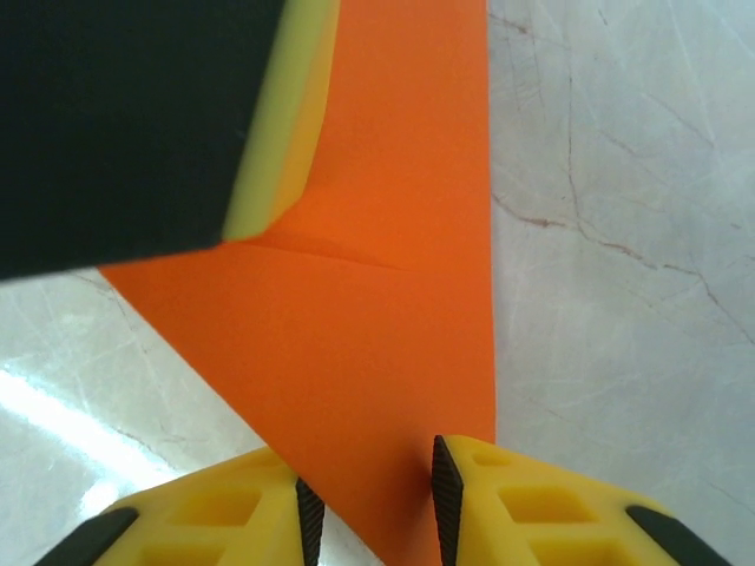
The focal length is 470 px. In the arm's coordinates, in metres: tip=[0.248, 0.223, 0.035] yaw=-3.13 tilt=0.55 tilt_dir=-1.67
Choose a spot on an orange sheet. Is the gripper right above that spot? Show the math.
Orange sheet: at (339, 329)
Where the gripper would land: (379, 459)
Error right in the image ≈ -0.009 m
Error up in the image ≈ 0.026 m
Image right, in the arm's axes = (cos(yaw), sin(yaw)) = (cos(-3.13), sin(-3.13)) = (-1.000, -0.012)
Image up, in the arm's axes = (-sin(yaw), cos(yaw)) = (0.012, -1.000)
Move = error right × image right + error up × image up = -0.009 × (-1.000, -0.012) + 0.026 × (0.012, -1.000) = (0.009, -0.026) m
Target = tip + move = (0.248, 0.223) + (0.009, -0.026) = (0.257, 0.197) m
Distance to move = √(0.009² + (-0.026)²) = 0.028 m
Lined up (within 0.02 m)? 0.028 ≥ 0.02, so no
